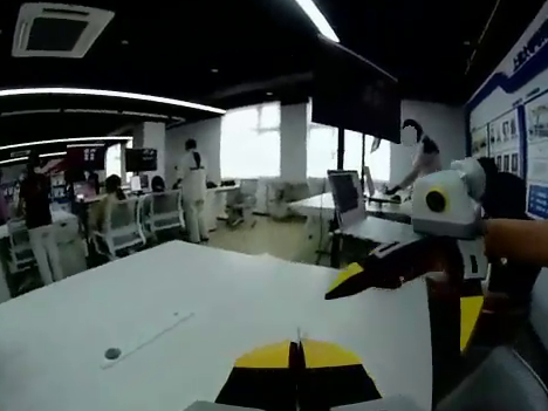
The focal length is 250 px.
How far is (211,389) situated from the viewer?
13.00 inches

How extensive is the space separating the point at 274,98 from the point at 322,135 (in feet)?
4.607

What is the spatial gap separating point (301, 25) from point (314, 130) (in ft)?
8.768

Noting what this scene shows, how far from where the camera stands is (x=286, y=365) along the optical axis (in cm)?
7.6

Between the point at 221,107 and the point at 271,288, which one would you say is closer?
the point at 271,288

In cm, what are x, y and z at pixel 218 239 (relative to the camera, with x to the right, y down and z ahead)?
(-90.9, 54.0, 394.2)

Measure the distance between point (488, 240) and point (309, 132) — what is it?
5.104 meters

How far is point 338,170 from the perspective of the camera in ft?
3.326

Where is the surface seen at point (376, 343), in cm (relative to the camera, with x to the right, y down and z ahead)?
(21.2, 29.0, 43.1)

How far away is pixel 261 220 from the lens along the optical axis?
17.130 ft

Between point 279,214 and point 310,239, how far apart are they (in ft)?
4.574

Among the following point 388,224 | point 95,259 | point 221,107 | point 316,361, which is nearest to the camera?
point 316,361

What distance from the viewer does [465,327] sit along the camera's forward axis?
11.8 cm

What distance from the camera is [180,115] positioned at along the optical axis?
5898mm

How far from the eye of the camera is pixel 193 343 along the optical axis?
0.456 meters

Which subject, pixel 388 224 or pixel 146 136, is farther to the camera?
pixel 146 136

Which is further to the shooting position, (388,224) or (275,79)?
(275,79)

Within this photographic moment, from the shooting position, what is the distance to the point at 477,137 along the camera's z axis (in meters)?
2.813

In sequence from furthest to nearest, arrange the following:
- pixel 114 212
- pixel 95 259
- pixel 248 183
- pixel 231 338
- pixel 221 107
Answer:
pixel 221 107 > pixel 248 183 > pixel 95 259 > pixel 114 212 > pixel 231 338

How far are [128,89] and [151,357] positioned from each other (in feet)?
14.946

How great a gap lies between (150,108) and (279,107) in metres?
3.135

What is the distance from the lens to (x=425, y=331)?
1.429 ft

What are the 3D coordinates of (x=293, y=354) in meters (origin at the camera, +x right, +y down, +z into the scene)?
(0.007, 0.061, 0.089)
